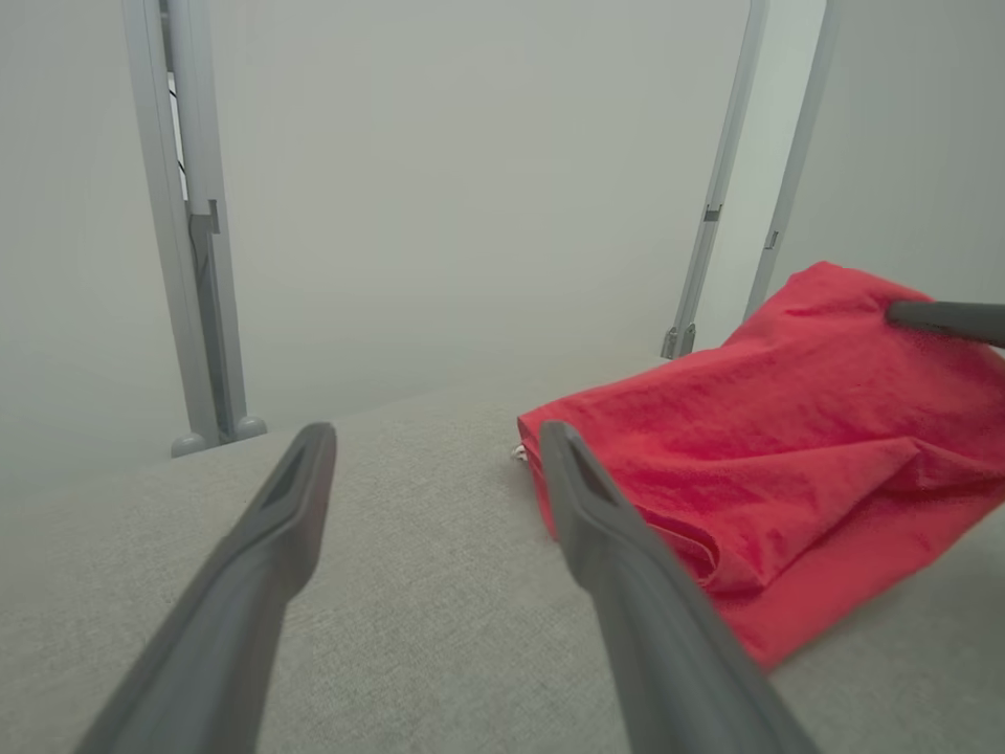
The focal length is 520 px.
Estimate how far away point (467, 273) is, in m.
0.760
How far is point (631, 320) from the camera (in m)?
1.039
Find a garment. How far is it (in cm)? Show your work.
Location: (817, 446)
Edge pixels: (727, 341), (888, 586)
Apparent size = sqrt((888 - 727)^2 + (586 - 341)^2) = 293 px
Physical size ≈ 13.2 cm
Distance = focal length * physical size / apparent size = 520 * 13.2 / 293 = 23.4 cm
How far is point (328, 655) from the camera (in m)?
0.194
